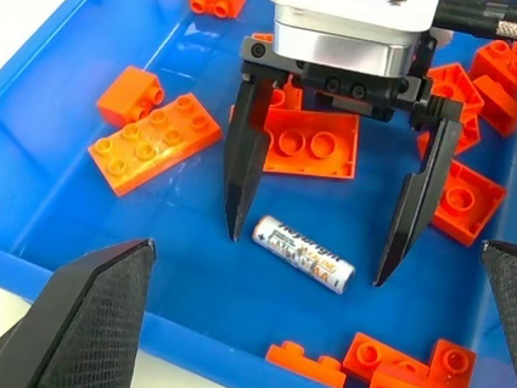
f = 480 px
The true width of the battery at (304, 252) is 0.013 metres.
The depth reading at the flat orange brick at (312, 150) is 0.222 metres.
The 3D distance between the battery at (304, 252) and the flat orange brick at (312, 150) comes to 0.051 metres.
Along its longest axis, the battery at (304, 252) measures 0.046 metres.
